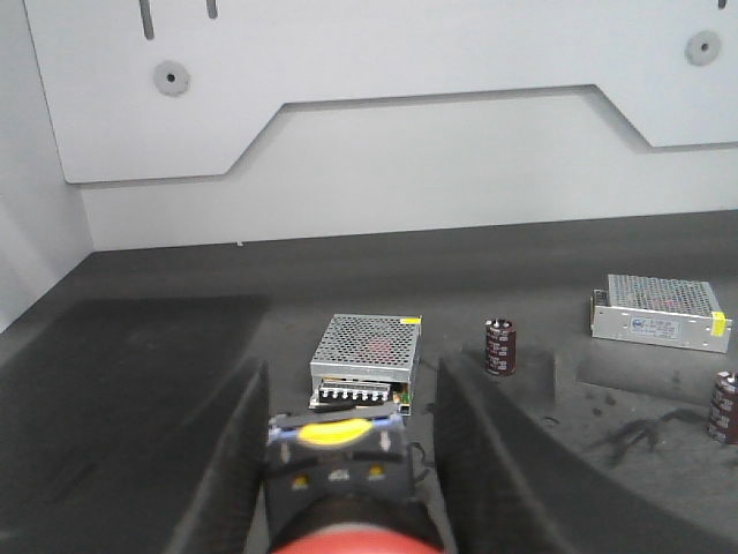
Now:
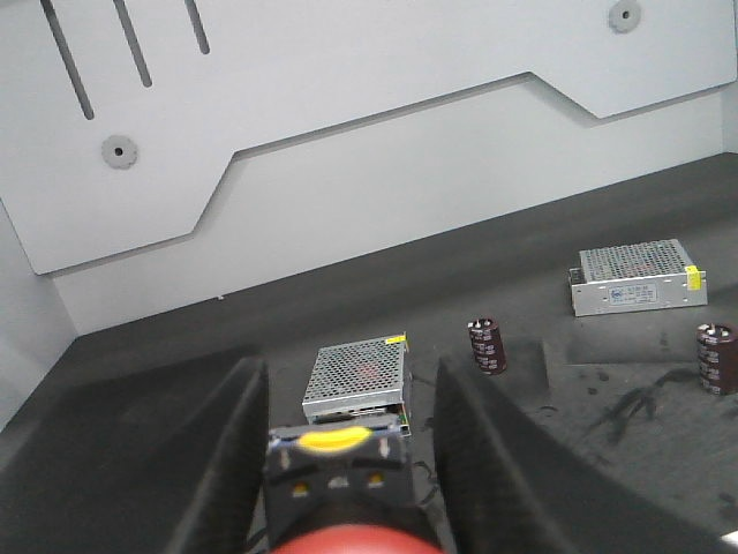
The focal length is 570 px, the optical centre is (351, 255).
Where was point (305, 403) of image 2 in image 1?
[313, 362]
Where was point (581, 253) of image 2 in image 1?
[610, 276]
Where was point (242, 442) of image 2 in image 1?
on the gripper
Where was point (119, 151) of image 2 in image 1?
[171, 78]
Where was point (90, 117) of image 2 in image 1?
[150, 36]
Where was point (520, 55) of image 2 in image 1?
[591, 67]
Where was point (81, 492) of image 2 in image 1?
[79, 401]
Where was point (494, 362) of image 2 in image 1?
[503, 364]
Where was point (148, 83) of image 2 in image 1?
[213, 15]
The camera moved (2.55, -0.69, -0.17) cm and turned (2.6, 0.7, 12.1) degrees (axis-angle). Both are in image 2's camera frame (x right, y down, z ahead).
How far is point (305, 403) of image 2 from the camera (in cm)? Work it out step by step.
In image 1: (313, 362)
Lens distortion: small
Without the rotation = (313, 362) rotated by (-2.6, -0.7, -12.1) degrees = (332, 395)
Shift in x = 332 − 305 = 27 px
Pixels from centre = 332 − 351 = -19 px
Depth = (focal length × move right − pixels from centre × move ahead) / shift = (570 × 2.55 − (-19) × (-0.17)) / 27 = (1453.5 − 3.23) / 27 = 1450.27 / 27 = 53.7 cm
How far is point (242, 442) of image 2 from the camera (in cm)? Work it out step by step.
In image 1: it moves with the camera, so can't triangulate
Estimated depth ≈ 9.1 cm
